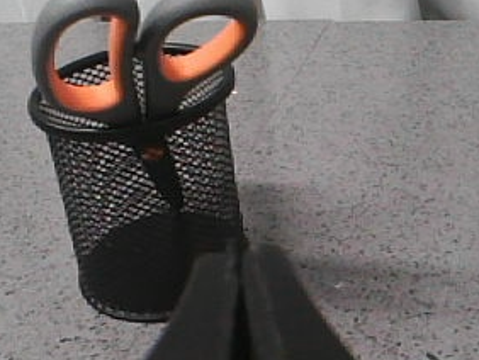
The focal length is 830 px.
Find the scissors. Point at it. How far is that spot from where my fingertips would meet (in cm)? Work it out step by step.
Where the fingertips would meet: pixel (250, 313), depth: about 11.7 cm
Scissors: pixel (174, 72), depth: about 31.1 cm
Forward = object depth - fingertip depth = 31.1 - 11.7 = 19.4 cm
Right of the fingertips: about -2.8 cm
Down from the fingertips: about -3.8 cm
Total distance = sqrt(forward^2 + right^2 + down^2) = sqrt(19.4^2 + (-2.8)^2 + (-3.8)^2) = 20.0 cm
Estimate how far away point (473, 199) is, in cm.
41.5
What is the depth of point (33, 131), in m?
0.556
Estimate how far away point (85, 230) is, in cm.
34.5
